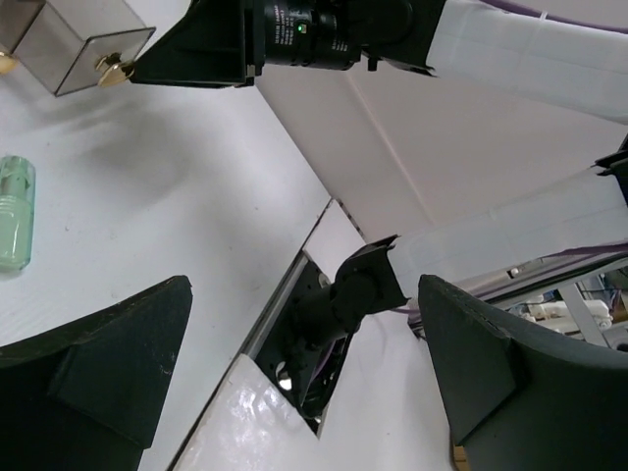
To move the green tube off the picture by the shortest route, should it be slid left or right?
left

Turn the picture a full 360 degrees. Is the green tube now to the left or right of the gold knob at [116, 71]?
left

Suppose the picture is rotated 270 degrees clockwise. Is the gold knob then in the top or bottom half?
bottom

